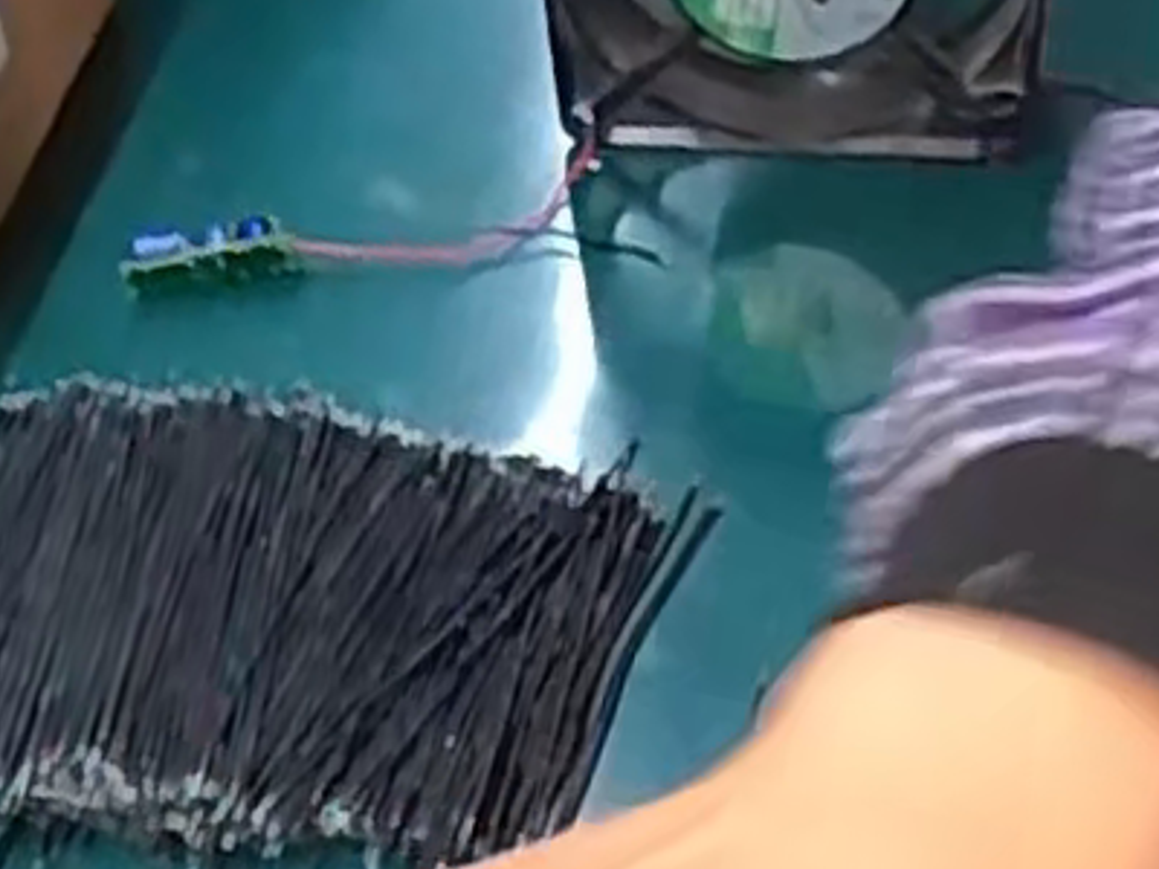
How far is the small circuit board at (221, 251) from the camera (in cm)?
46.6
